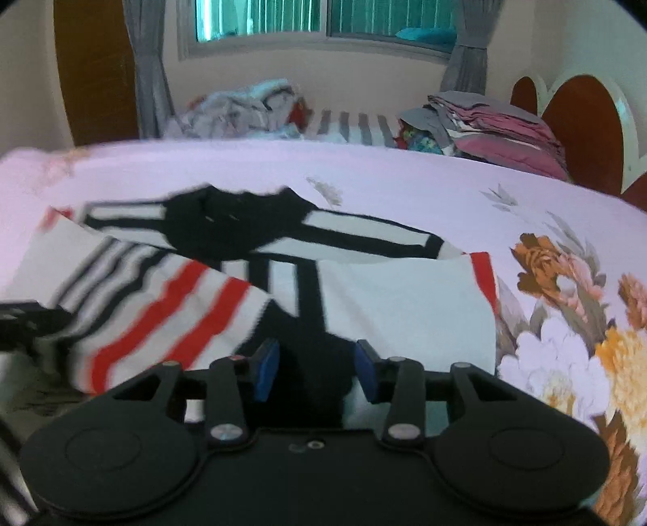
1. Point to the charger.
I can't tell, because I don't see any charger.
